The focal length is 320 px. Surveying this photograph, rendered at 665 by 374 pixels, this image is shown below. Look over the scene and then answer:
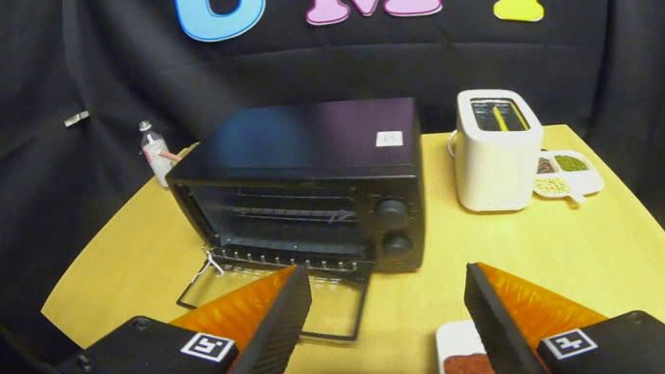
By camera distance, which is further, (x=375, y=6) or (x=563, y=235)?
(x=375, y=6)

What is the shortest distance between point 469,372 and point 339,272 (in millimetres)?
227

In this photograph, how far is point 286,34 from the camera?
2.447 feet

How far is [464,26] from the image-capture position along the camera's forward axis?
0.676 metres

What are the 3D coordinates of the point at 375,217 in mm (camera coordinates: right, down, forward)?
(47, 39, 348)

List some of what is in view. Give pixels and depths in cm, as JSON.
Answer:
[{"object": "small bottle", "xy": [153, 153], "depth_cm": 65.3}, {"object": "small divided dish", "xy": [569, 174], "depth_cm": 46.4}, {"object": "black toaster oven", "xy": [313, 183], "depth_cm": 33.4}, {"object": "white toaster", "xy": [496, 150], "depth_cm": 40.5}, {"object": "wooden table", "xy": [610, 256], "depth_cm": 32.0}, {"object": "oven door", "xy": [336, 303], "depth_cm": 39.7}]

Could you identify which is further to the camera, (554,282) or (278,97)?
(278,97)

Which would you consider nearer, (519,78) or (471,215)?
(471,215)

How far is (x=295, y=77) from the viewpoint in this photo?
81.7 centimetres

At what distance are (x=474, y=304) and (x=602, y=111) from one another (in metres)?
1.096

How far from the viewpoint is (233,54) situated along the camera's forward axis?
78.9cm

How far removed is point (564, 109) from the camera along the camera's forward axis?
0.790 meters

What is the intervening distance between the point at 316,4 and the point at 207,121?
0.507 metres

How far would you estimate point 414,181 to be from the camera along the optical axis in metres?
0.307

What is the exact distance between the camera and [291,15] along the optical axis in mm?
713

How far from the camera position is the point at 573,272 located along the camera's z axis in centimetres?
32.9

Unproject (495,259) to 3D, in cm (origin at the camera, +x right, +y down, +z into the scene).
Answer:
(22.1, 12.4, 39.3)

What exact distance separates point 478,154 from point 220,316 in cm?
41.9
